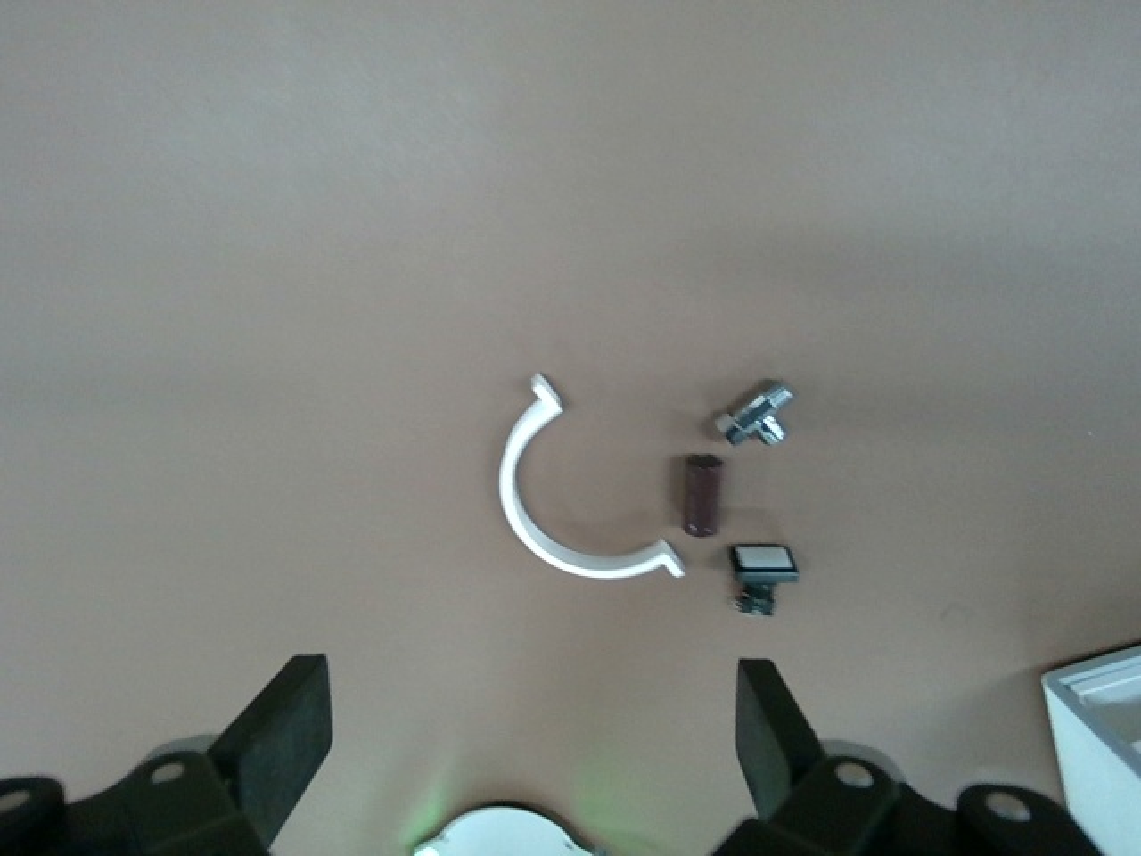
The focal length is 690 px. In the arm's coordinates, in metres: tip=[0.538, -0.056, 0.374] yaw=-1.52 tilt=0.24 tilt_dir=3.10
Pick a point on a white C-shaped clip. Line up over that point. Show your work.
White C-shaped clip: pixel (655, 557)
Where the gripper would land: (572, 357)
Gap right in the picture ≈ 0.065 m
Gap up in the picture ≈ -0.165 m
Picture right, in the arm's axes = (cos(yaw), sin(yaw)) = (cos(-1.52), sin(-1.52)) = (0.051, -0.999)
Picture up, in the arm's axes = (-sin(yaw), cos(yaw)) = (0.999, 0.051)
Move = gap right · picture right + gap up · picture up = 0.065 · (0.051, -0.999) + (-0.165) · (0.999, 0.051) = (-0.162, -0.073) m
New position = tip + move = (0.538, -0.056) + (-0.162, -0.073) = (0.376, -0.129) m
Length of the move = √((-0.162)² + (-0.073)²) = 0.178 m
Lined up before the move (within 0.02 m)? 0.178 ≥ 0.02, so no
